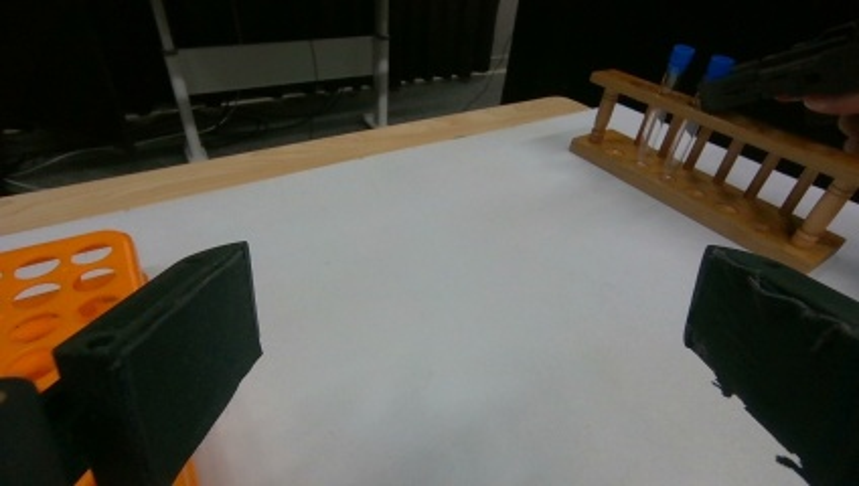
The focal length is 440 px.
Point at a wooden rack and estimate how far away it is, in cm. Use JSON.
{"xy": [764, 227], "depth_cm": 36.1}
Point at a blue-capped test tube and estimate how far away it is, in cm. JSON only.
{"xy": [683, 51], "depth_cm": 36.4}
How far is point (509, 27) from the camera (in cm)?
257.9
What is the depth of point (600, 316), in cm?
28.6
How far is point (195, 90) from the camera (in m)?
1.528
